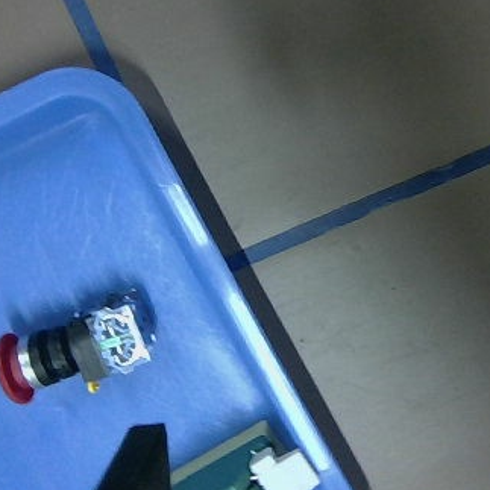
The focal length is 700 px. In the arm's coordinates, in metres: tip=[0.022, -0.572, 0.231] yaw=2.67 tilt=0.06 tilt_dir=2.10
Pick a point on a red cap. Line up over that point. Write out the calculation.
Red cap: at (12, 381)
Where the gripper would land: (325, 223)
Error right in the picture ≈ -0.165 m
Error up in the picture ≈ -0.072 m
Picture right, in the arm's axes = (cos(yaw), sin(yaw)) = (cos(2.67), sin(2.67)) = (-0.891, 0.454)
Picture up, in the arm's axes = (-sin(yaw), cos(yaw)) = (-0.454, -0.891)
Move = error right × picture right + error up × picture up = -0.165 × (-0.891, 0.454) + (-0.072) × (-0.454, -0.891) = (0.180, -0.011) m
New position = tip + move = (0.022, -0.572) + (0.180, -0.011) = (0.202, -0.583) m
Distance to move = √(0.180² + (-0.011)²) = 0.180 m
Lined up already (within 0.02 m)? 0.180 ≥ 0.02, so no
